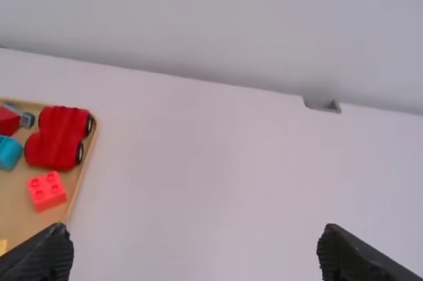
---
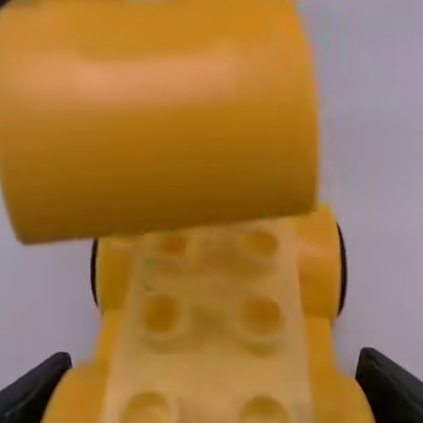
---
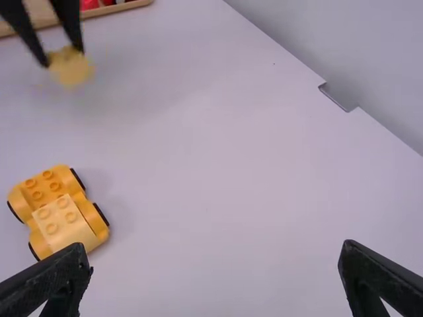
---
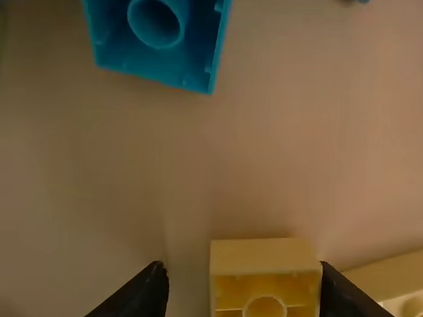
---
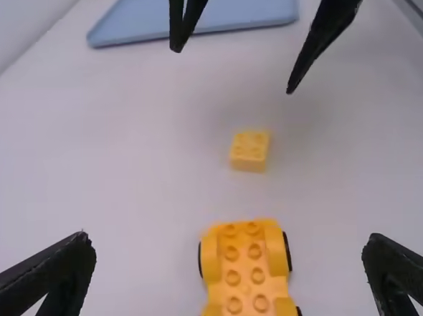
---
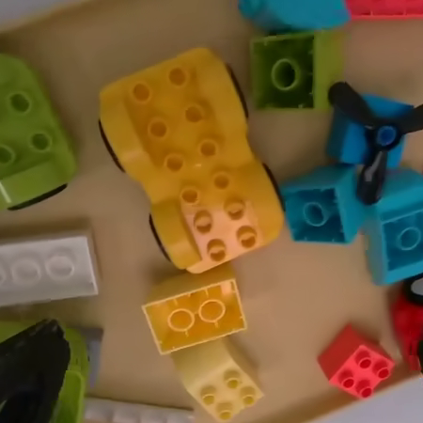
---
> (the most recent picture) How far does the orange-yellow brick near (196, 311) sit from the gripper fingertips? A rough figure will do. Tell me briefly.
Estimated at 96 mm.
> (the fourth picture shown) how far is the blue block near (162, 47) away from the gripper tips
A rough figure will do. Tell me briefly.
Around 73 mm, I'd say.
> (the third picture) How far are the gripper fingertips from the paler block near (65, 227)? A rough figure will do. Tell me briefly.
Distance is 166 mm.
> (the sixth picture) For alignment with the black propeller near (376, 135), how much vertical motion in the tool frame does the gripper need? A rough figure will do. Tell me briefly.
I'd say 29 mm up.
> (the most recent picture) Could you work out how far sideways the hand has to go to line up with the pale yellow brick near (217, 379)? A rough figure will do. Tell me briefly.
Around 13 mm to the left.
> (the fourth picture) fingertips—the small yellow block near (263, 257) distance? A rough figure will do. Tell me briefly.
approx 13 mm
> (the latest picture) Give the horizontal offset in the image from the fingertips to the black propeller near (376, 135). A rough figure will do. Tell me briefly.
Close to 63 mm to the right.
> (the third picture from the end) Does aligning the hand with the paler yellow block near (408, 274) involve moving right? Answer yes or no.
yes
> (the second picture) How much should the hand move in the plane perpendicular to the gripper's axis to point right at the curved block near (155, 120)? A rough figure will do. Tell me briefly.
Slide 6 mm to the left and 64 mm up.
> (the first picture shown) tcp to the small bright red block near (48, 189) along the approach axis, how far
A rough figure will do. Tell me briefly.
Around 200 mm to go.
